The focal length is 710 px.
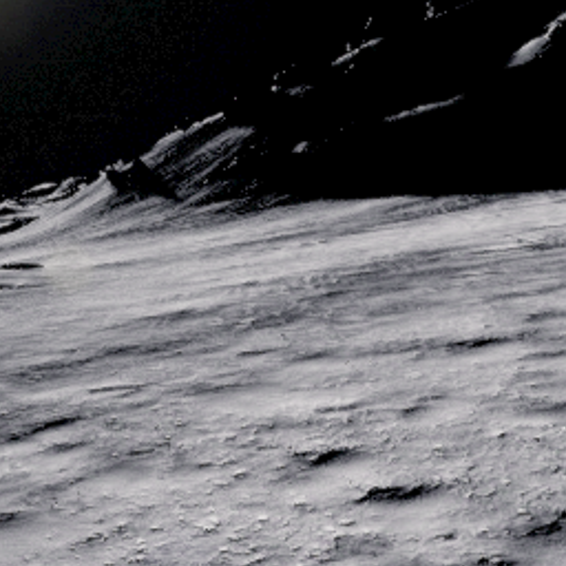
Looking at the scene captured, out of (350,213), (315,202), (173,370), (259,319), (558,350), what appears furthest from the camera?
(315,202)

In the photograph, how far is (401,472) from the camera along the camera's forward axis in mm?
6258

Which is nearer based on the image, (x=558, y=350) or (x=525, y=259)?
(x=558, y=350)

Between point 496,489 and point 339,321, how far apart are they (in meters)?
7.23

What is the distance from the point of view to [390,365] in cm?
966

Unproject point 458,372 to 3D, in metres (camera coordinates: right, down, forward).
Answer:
(1.96, 1.12, 8.99)

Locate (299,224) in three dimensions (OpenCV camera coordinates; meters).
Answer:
(0.50, -2.98, 41.43)

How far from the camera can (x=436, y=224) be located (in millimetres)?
29611

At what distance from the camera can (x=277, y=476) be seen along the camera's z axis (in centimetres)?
644

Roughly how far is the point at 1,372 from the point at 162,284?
9.42 metres

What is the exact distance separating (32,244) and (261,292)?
51498 mm

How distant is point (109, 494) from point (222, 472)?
1116 mm

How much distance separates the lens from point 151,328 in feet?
48.5

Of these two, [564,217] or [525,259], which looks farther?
[564,217]

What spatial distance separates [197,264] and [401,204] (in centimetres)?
1754

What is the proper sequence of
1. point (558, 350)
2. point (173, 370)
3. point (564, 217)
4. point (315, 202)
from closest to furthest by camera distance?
1. point (558, 350)
2. point (173, 370)
3. point (564, 217)
4. point (315, 202)

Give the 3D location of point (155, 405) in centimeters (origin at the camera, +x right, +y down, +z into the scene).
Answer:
(-169, 162, 910)

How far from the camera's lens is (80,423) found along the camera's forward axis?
8809mm

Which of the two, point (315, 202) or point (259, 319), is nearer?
point (259, 319)

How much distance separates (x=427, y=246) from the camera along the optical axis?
2235 cm

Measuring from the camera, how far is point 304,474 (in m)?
6.42

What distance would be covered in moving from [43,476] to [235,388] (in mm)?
3105

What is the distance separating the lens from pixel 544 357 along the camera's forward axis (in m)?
9.23
